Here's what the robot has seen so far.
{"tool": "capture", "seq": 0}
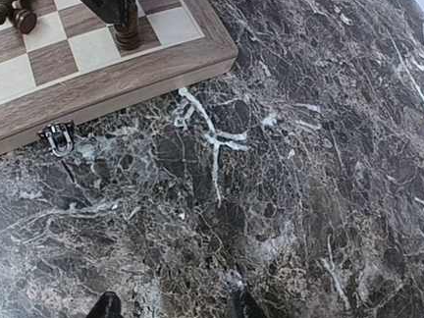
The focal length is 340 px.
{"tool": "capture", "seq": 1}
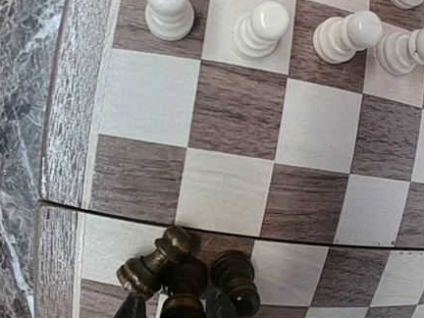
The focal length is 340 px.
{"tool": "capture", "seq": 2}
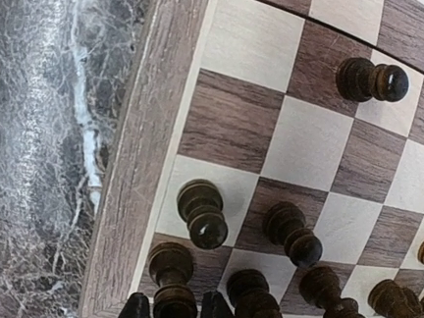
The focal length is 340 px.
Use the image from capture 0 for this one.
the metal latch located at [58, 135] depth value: 8.1 inches
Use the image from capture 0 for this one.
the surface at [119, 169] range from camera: 8.6 inches
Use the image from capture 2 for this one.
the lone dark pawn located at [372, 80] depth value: 3.8 inches
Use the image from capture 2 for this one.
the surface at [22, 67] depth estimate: 4.6 inches
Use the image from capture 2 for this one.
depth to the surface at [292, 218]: 4.5 inches
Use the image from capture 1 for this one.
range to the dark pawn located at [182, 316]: 3.5 inches
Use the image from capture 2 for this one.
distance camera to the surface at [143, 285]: 4.9 inches
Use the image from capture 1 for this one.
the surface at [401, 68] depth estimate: 4.3 inches
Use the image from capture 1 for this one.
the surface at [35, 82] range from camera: 5.1 inches
